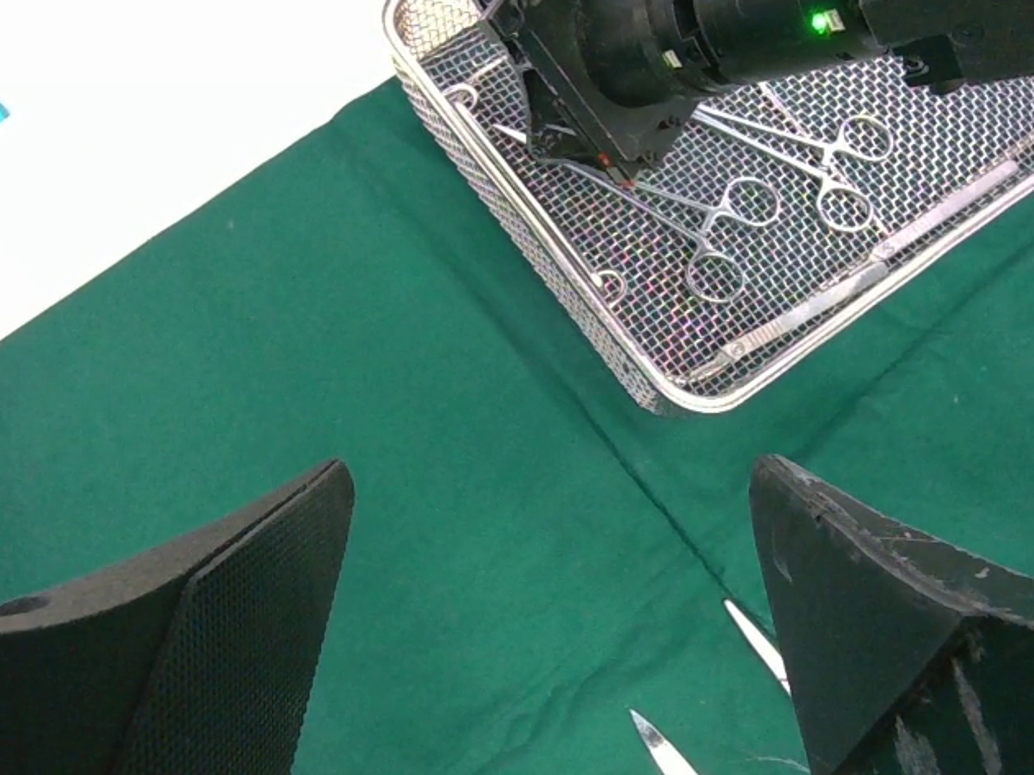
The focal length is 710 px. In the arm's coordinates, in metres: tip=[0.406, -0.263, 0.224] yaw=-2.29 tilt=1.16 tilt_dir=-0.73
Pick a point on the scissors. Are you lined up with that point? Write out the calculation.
Scissors: pixel (720, 120)
Where the gripper would land, going straight down: (539, 540)
Error right in the picture ≈ 0.100 m
Error up in the picture ≈ 0.229 m
Picture right, in the arm's axes = (cos(yaw), sin(yaw)) = (cos(-2.29), sin(-2.29)) = (-0.659, -0.752)
Picture up, in the arm's axes = (-sin(yaw), cos(yaw)) = (0.752, -0.659)
Move = error right × picture right + error up × picture up = 0.100 × (-0.659, -0.752) + 0.229 × (0.752, -0.659) = (0.106, -0.226) m
Target = tip + move = (0.406, -0.263) + (0.106, -0.226) = (0.512, -0.489) m
Length of the move = √(0.106² + (-0.226)²) = 0.250 m
Lined up (within 0.02 m)? 0.250 ≥ 0.02, so no
